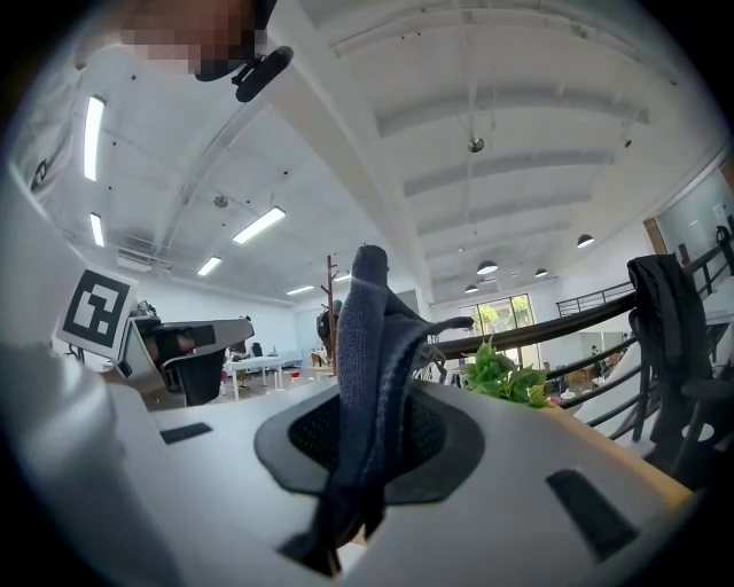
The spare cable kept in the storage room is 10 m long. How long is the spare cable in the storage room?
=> The spare cable is 10 m long.
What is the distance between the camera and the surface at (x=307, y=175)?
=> Somewhere near 8.0 ft.
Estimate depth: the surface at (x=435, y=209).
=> Its depth is about 11.6 ft.
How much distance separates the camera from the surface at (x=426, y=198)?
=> Close to 10.5 ft.
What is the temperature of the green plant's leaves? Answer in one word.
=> Unknown
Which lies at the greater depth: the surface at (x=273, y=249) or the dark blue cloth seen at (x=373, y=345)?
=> The surface at (x=273, y=249).
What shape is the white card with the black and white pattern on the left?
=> The card is roughly square.
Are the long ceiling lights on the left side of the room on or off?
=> The long ceiling lights are on.
